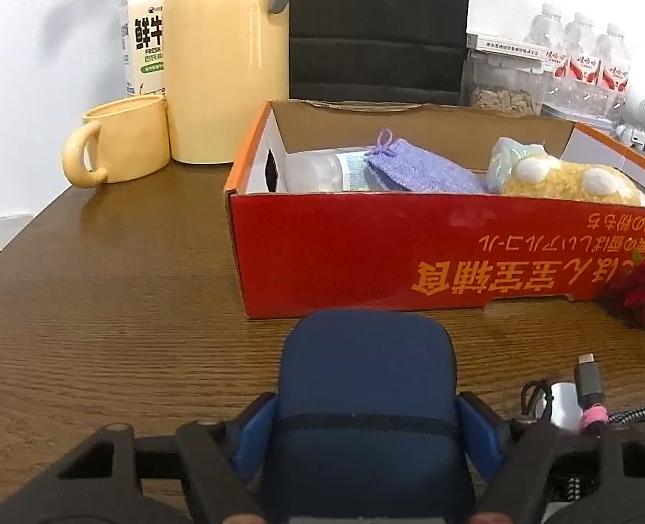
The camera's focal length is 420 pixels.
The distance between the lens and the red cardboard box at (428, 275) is 20.6 cm.
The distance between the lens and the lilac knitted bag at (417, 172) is 28.2 cm.
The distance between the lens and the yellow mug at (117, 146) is 38.9 cm.
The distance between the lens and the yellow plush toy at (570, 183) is 23.0 cm.
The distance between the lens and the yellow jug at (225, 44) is 36.6 cm.
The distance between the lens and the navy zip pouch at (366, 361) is 13.0 cm.
